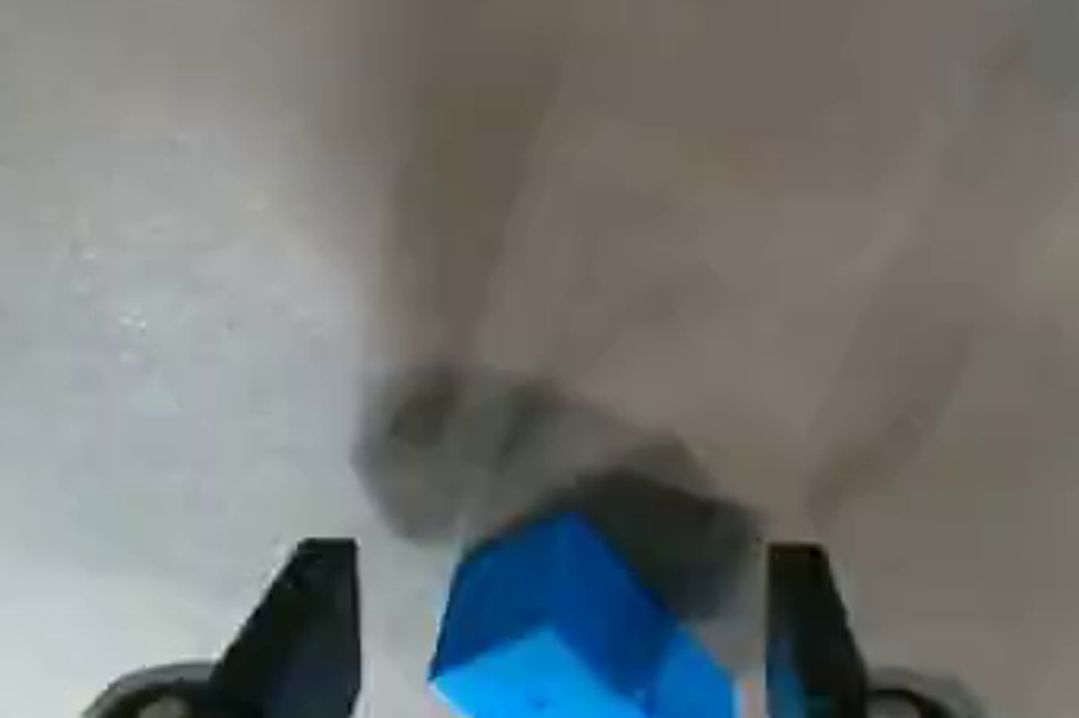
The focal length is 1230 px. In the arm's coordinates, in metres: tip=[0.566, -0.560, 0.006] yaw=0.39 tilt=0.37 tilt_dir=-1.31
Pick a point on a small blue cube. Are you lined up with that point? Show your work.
Small blue cube: at (577, 675)
Where the gripper would land: (567, 598)
Gap right in the image ≈ 0.003 m
Gap up in the image ≈ 0.003 m
Image right, in the arm's axes = (cos(yaw), sin(yaw)) = (cos(0.39), sin(0.39)) = (0.925, 0.380)
Image up, in the arm's axes = (-sin(yaw), cos(yaw)) = (-0.380, 0.925)
Move = gap right × image right + gap up × image up = 0.003 × (0.925, 0.380) + 0.003 × (-0.380, 0.925) = (0.002, 0.004) m
New position = tip + move = (0.566, -0.560) + (0.002, 0.004) = (0.568, -0.556) m
Distance to move = √(0.002² + 0.004²) = 0.004 m
Lined up (within 0.02 m)? 0.004 < 0.02, so yes
